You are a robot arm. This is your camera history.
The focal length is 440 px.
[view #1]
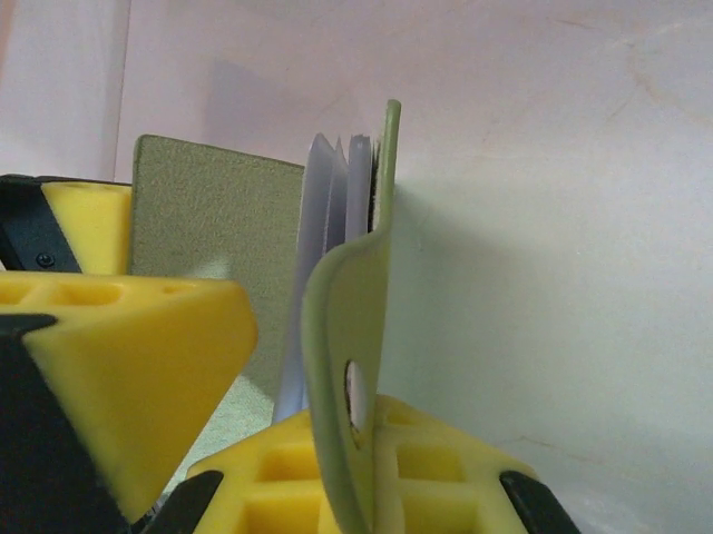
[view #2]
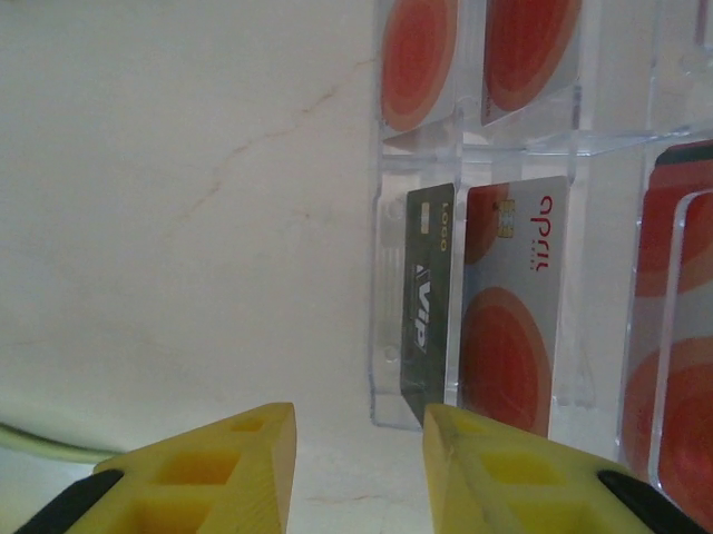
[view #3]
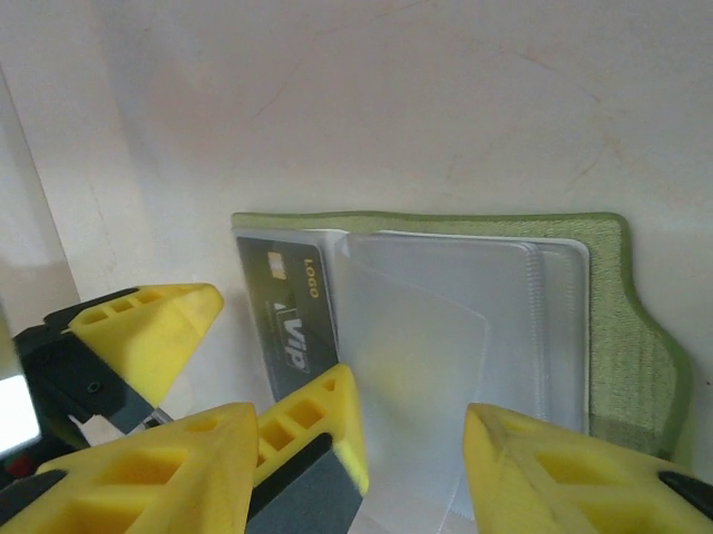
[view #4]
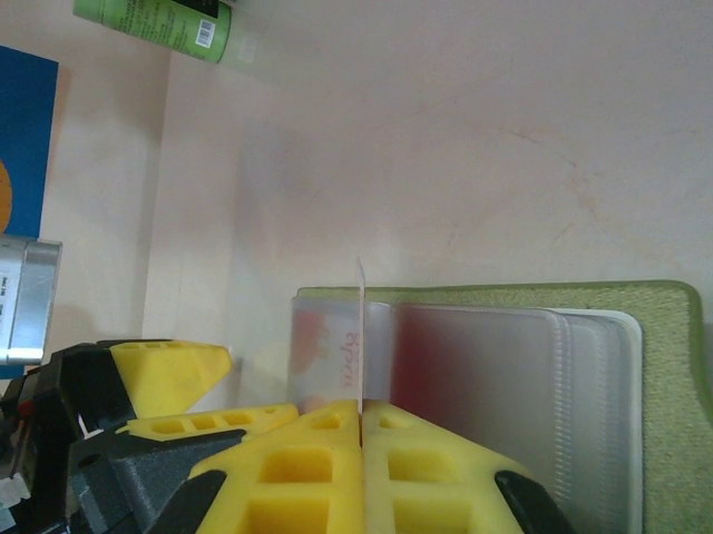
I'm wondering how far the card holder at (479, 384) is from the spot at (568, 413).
Roughly 2.2 cm.
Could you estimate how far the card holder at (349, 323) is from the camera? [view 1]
It's 6.6 cm away.
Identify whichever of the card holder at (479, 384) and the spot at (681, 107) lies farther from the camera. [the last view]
The card holder at (479, 384).
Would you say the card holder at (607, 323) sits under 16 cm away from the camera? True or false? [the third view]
true
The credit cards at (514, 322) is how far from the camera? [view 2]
12.6 cm, roughly.
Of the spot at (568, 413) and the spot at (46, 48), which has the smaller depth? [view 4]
The spot at (568, 413), by the look of it.
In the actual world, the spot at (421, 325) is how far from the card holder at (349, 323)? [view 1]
Close to 8.0 cm.
